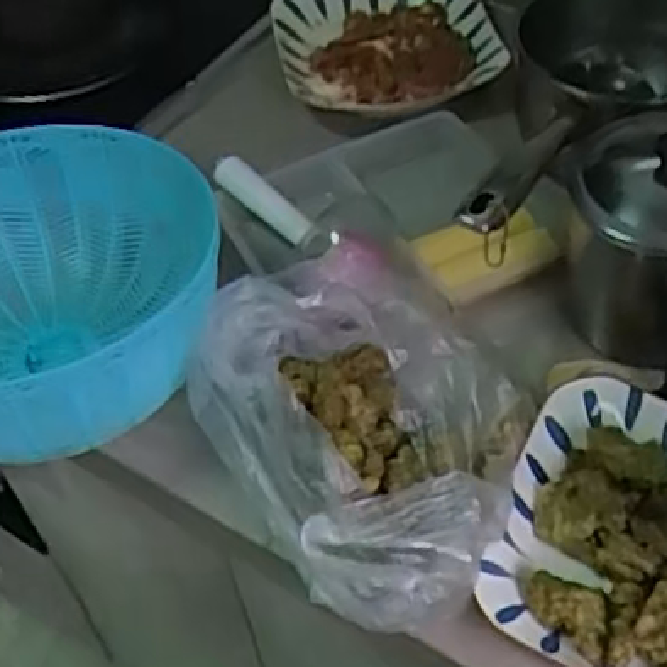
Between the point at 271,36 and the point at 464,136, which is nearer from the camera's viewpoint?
the point at 464,136

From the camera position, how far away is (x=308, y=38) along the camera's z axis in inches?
36.92

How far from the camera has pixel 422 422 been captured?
22.98 inches

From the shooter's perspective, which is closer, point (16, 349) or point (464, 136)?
point (16, 349)

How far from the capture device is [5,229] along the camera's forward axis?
0.726 m

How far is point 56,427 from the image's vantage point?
57.5 centimetres

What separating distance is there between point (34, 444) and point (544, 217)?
383mm

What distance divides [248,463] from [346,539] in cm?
8.5

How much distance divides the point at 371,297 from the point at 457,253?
0.135m

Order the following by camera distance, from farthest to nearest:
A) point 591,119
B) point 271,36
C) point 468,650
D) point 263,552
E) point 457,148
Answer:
1. point 271,36
2. point 457,148
3. point 591,119
4. point 263,552
5. point 468,650

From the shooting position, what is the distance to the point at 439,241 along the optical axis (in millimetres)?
721

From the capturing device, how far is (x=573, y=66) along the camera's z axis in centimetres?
83.0

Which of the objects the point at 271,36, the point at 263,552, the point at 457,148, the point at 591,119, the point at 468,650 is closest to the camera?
the point at 468,650

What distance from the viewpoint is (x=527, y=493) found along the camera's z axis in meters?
0.604

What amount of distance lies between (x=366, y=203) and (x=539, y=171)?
0.119 metres

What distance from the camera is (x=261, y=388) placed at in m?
0.571

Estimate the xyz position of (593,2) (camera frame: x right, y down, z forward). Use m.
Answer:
(0.200, -0.253, 0.783)

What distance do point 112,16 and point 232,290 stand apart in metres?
0.403

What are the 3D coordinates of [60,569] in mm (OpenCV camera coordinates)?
(-298, 258, 1087)

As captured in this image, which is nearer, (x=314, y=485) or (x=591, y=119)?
(x=314, y=485)

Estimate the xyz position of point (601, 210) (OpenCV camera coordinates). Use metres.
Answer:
(0.169, -0.077, 0.636)

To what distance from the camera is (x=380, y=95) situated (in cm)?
86.1
